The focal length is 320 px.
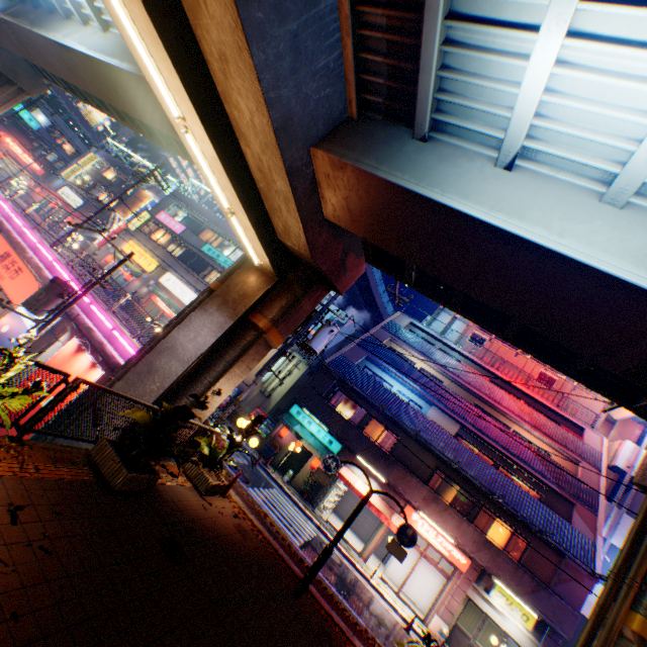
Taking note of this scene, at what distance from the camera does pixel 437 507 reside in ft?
58.5

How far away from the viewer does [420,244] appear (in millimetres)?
6984

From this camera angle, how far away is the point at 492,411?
80.5 ft

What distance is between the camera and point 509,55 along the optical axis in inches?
191

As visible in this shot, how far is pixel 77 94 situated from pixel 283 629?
106ft

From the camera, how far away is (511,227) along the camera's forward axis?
17.3ft

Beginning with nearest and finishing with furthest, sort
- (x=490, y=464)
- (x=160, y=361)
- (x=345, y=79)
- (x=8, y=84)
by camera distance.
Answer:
(x=345, y=79)
(x=160, y=361)
(x=490, y=464)
(x=8, y=84)

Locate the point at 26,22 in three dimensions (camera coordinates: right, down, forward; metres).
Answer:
(-13.49, -13.67, 14.70)

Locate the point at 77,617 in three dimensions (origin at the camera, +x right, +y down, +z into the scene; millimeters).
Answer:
(-2815, 3358, 3699)

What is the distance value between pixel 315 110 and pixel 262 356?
302 inches

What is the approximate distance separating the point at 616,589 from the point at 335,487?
1682cm

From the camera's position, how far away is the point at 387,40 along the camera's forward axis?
5.80 m

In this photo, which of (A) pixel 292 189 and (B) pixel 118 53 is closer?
(A) pixel 292 189

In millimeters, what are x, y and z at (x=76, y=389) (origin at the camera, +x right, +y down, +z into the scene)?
(-4268, 1143, 5586)

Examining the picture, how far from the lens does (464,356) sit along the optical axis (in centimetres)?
2839

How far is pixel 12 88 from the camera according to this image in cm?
2483

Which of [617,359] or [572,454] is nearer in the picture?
[617,359]

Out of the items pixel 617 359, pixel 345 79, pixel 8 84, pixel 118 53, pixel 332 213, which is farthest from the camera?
pixel 8 84

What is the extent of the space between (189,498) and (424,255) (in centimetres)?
826

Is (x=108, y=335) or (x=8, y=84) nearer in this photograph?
(x=108, y=335)

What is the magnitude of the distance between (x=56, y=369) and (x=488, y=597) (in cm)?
2141

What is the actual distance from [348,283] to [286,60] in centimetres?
739

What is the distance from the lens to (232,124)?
693 cm
